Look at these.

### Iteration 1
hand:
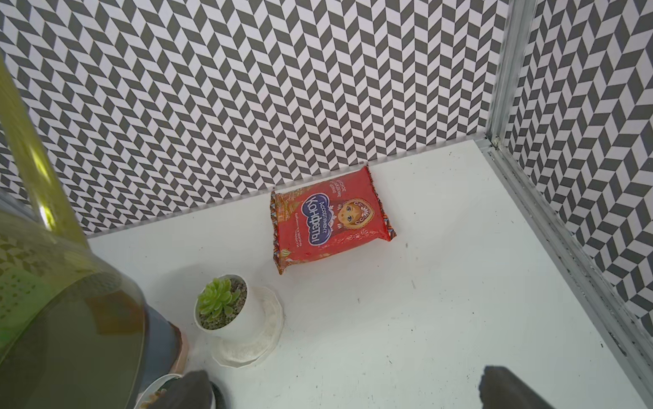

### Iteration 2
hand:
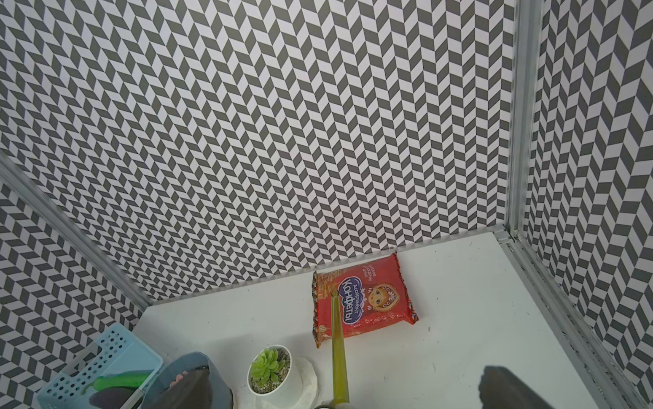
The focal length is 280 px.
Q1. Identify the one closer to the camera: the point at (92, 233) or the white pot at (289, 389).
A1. The white pot at (289, 389).

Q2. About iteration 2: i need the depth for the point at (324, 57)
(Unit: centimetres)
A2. About 54.3 cm.

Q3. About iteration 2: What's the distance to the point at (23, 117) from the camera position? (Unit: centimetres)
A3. About 61.8 cm.

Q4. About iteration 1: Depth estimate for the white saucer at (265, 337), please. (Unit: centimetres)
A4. About 46.0 cm.

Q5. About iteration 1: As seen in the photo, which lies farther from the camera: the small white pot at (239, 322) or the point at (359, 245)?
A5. The point at (359, 245).

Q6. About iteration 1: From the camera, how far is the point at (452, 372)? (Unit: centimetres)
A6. About 38.9 cm.

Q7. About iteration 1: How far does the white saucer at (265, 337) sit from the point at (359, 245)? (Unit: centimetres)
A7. About 22.0 cm.

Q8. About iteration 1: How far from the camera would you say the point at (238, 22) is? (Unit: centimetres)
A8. About 47.9 cm.

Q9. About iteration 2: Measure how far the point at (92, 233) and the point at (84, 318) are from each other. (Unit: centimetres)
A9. About 23.8 cm.

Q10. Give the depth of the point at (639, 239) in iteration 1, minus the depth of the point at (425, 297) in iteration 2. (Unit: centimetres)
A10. -25.7 cm.

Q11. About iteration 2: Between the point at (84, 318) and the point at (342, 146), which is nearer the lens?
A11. The point at (342, 146).

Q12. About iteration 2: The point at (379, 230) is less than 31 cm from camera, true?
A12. Nope.

